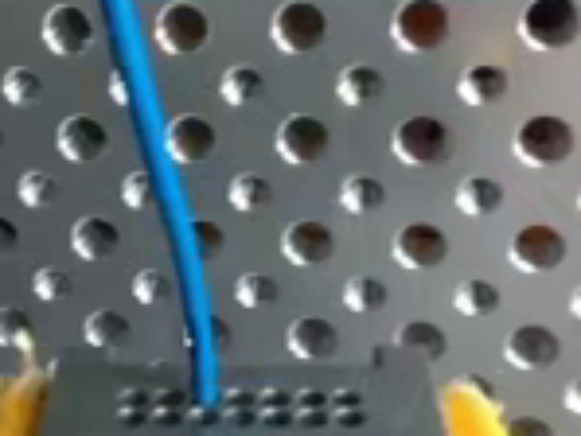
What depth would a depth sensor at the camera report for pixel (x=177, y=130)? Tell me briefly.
21.0 cm, roughly.
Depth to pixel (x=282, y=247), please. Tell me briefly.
About 21.5 cm from the camera.
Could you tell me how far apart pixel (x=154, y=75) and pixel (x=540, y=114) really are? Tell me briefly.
Approximately 6.6 cm.
